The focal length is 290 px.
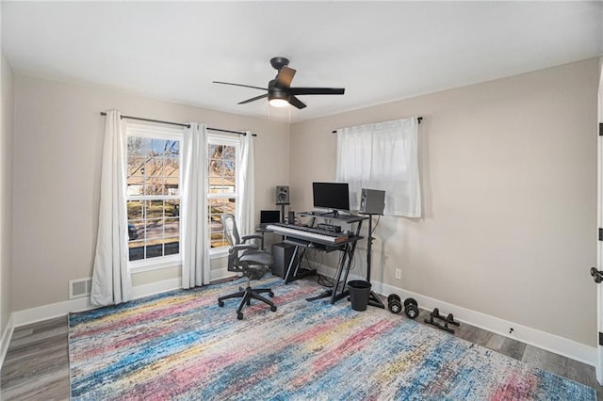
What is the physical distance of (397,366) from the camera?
2264mm

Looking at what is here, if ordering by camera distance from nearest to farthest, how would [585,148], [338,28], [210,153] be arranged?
[338,28] < [585,148] < [210,153]

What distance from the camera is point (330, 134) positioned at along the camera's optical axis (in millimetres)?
4344

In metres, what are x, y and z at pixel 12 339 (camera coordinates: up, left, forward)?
(-1.21, 2.52, 2.56)

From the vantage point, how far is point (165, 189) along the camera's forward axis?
3.83 m

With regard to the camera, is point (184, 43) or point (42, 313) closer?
point (184, 43)

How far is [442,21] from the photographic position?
1830 mm

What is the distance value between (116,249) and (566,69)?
15.1 ft

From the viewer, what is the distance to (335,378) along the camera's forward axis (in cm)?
211

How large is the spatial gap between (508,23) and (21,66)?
12.6ft

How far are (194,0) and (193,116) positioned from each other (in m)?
2.40

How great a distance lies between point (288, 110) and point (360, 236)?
2.04 metres

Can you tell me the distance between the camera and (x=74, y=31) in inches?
79.2

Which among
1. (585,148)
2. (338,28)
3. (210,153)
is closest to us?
(338,28)

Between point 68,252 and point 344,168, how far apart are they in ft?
10.9

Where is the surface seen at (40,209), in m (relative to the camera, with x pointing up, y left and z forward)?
(-0.09, 2.59, 2.91)

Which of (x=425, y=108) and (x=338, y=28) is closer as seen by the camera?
(x=338, y=28)

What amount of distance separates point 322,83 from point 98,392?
3084 mm

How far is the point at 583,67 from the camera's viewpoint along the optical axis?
233 cm

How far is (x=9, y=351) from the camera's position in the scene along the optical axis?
7.82 ft

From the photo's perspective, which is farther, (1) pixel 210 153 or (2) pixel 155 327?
(1) pixel 210 153

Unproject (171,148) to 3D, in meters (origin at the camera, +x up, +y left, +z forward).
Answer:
(0.69, 1.70, 3.85)

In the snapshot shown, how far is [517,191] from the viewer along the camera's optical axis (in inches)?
105
